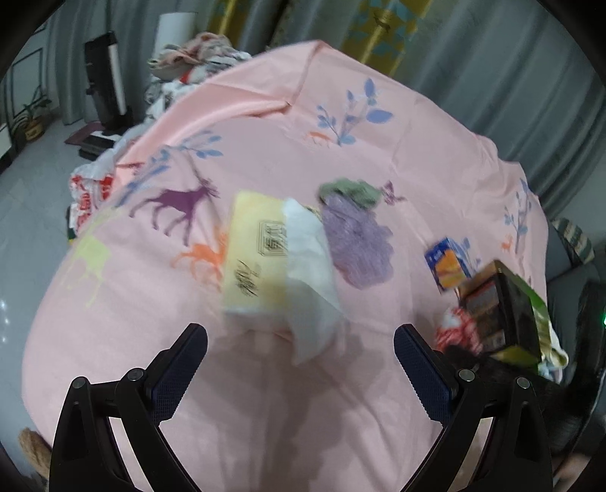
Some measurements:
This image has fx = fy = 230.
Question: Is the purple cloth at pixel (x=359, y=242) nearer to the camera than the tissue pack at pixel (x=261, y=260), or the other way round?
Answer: tissue pack

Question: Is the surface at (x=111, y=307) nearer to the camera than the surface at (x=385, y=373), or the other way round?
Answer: surface at (x=111, y=307)

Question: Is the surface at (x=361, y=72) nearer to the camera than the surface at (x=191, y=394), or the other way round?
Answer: surface at (x=191, y=394)

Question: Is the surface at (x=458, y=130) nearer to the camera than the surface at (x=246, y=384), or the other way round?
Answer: surface at (x=246, y=384)

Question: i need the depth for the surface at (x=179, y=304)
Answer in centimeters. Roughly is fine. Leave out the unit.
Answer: 18

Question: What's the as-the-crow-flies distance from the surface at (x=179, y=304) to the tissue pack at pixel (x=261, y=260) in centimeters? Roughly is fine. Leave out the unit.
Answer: 8

